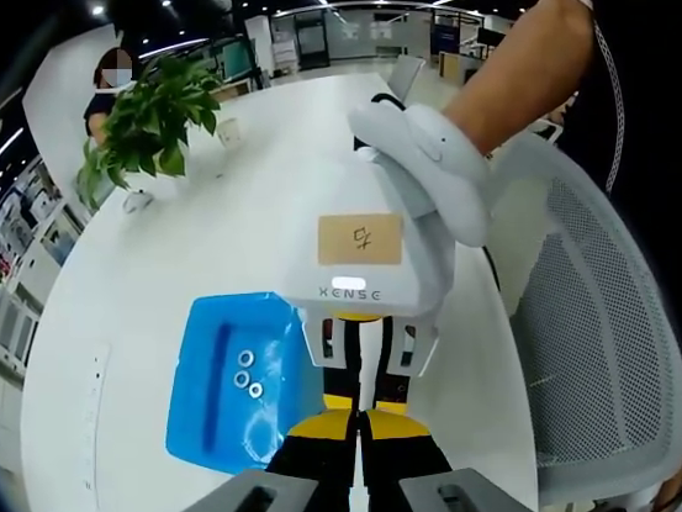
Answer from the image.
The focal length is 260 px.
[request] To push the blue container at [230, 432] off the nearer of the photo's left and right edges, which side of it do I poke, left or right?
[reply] right
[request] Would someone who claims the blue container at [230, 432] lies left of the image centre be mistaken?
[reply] no
